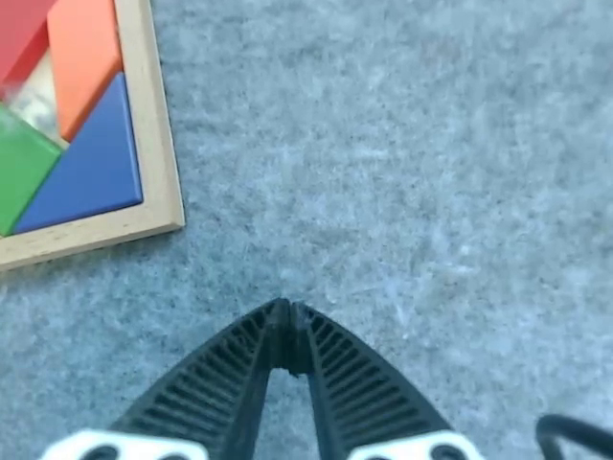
Estimate the camera's range to the surface at (376, 106). Reply in plain English. Answer: Roughly 5.7in.
Distance of the surface at (560, 276) from the lens? Reply in plain English. Answer: I'd estimate 5.0in.
Estimate depth: the surface at (338, 27). Reply in plain English. Answer: About 5.9in.
Determine whether the surface at (207, 189) is located at a distance greater than 2.4in from the camera. Yes or no? Answer: yes
Pick the farther one: the surface at (504, 402) or the surface at (102, 103). Reply in plain English. Answer: The surface at (102, 103) is more distant.
Is the gap between the camera and the surface at (404, 338) smaller than 10in? Yes or no? Answer: yes
Estimate the real-world distance between the surface at (102, 103) and the surface at (338, 27). Reply in plain English. Answer: It's about 3.3in.
